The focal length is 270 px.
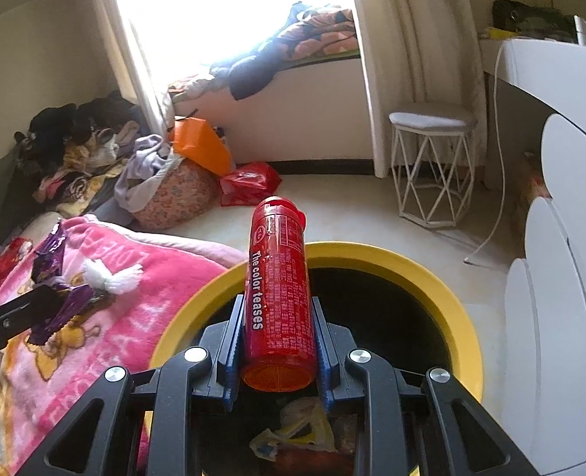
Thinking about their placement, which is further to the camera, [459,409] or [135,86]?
[135,86]

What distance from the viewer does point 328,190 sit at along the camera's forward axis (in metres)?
1.407

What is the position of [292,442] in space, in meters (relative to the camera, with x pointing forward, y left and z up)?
(0.267, -0.003, -0.259)

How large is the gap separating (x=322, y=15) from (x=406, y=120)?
72.4 centimetres

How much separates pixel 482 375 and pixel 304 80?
1409mm

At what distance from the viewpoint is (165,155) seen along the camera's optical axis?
4.604 feet

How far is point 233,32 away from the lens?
1.512 meters

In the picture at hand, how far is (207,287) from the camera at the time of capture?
0.877 ft

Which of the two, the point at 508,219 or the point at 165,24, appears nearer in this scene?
the point at 508,219

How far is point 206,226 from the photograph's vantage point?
1.428 m

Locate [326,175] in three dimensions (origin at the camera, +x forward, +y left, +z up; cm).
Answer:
(156.6, -20.4, 37.3)

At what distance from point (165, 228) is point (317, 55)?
129.9 cm

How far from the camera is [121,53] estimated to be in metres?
1.245

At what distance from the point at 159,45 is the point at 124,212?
1.295 meters

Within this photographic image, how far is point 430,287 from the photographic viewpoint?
0.677 feet

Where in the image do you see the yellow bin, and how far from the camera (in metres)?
(461, 314), 0.174 metres

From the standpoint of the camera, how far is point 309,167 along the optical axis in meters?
1.573

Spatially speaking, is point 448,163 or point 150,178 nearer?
point 448,163
